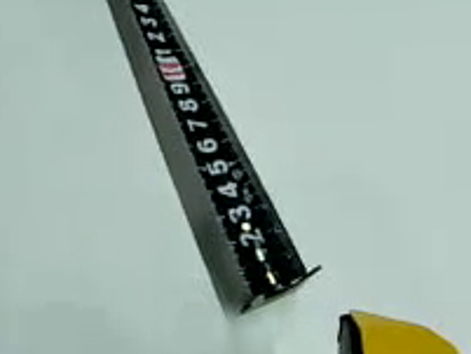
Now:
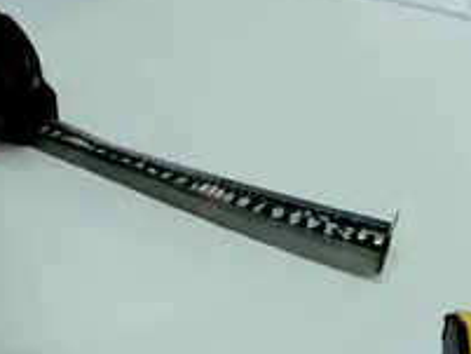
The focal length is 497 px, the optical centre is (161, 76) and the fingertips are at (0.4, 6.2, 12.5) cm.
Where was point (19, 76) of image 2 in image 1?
out of view
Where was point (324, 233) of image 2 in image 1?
[228, 213]
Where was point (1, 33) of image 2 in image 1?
out of view
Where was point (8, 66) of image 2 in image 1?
out of view
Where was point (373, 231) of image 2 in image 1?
[278, 263]
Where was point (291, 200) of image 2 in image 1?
[234, 146]
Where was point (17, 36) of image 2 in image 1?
out of view
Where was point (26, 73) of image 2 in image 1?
out of view
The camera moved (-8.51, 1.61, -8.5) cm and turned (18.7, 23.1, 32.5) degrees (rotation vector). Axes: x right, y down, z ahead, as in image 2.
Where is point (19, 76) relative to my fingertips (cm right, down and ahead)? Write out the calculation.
Match in image 1: out of view, so can't triangulate
Estimated depth ≈ 32.2 cm
Right of the camera ≈ -9.4 cm
Down from the camera ≈ 0.0 cm
From the fingertips = (right, down, depth) − fingertips = (-9.4, 0.0, 32.2) − (0.4, 6.2, 12.5) = (-9.8, -6.2, 19.7) cm
Between the fingers? no
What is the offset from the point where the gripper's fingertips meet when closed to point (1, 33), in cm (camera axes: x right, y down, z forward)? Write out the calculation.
Match in image 1: out of view, so can't triangulate
Estimated depth ≈ 31.5 cm
Right of the camera ≈ -10.6 cm
Down from the camera ≈ -2.8 cm
From the fingertips = (right, down, depth) − fingertips = (-10.6, -2.8, 31.5) − (0.4, 6.2, 12.5) = (-11.0, -9.0, 19.0) cm
Between the fingers? no
